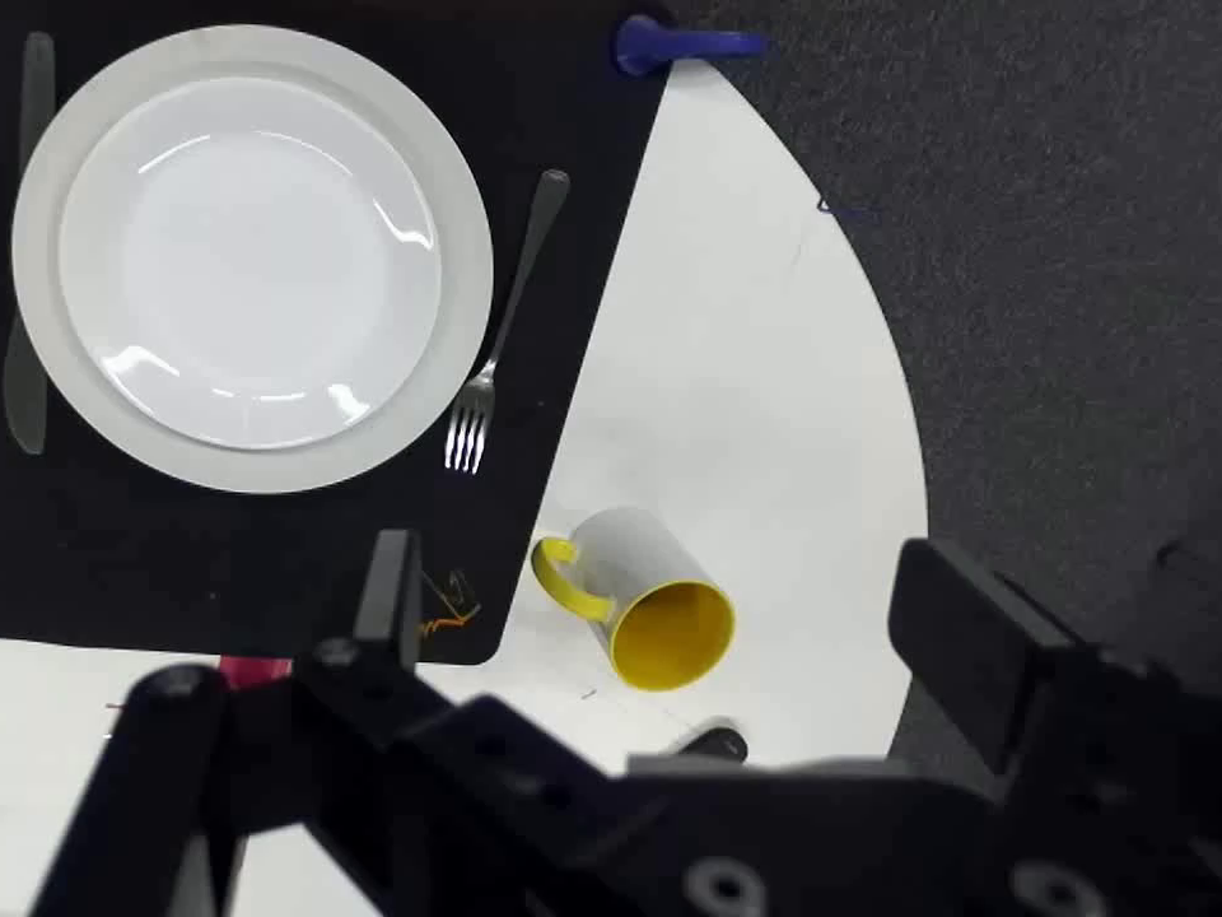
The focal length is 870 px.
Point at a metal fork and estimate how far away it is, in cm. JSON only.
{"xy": [475, 399], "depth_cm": 53.3}
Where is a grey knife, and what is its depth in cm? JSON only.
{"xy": [22, 367], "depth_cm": 46.5}
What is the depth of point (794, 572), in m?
0.660
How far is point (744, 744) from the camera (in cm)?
70.9
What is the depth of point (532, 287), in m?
0.516
